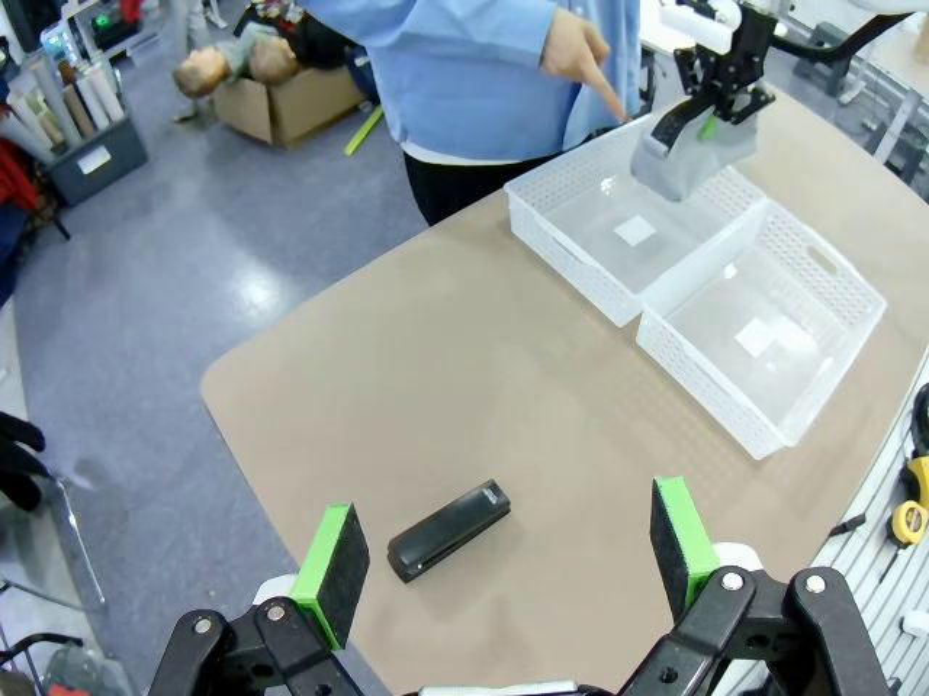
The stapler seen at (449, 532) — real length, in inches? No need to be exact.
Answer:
I'd say 5 in.
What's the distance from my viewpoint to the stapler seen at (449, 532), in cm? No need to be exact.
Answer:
Close to 43 cm.
